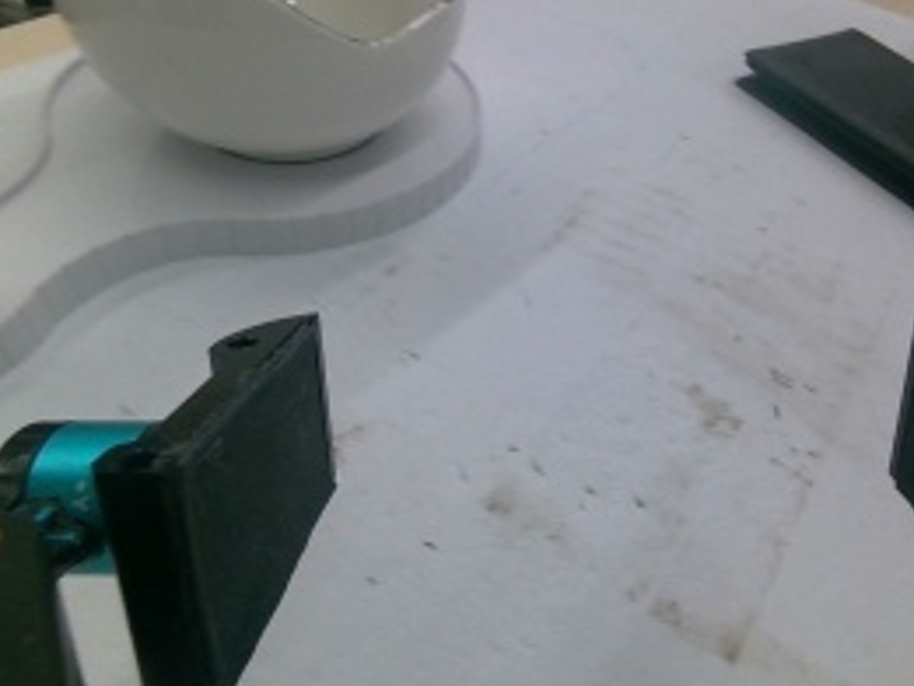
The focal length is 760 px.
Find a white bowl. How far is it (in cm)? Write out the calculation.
Pixel: (271, 36)
Edge pixels: (78, 45), (453, 45)
Apparent span = 453 - 78 = 375 px
Actual span ~ 11.8 cm
Depth = focal length * actual span / apparent span = 760 * 11.8 / 375 = 23.9 cm
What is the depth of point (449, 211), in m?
0.293
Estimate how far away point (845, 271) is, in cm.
30.1
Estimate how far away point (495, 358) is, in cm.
24.3
